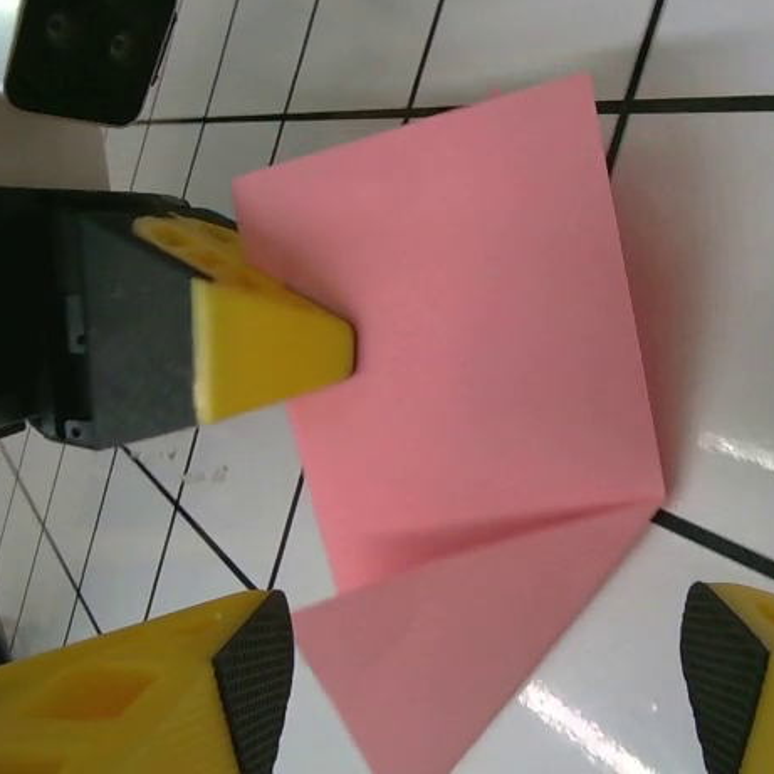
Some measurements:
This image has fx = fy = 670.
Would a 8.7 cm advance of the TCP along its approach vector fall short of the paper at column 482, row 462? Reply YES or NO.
NO
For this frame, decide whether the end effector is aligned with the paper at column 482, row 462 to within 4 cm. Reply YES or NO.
YES
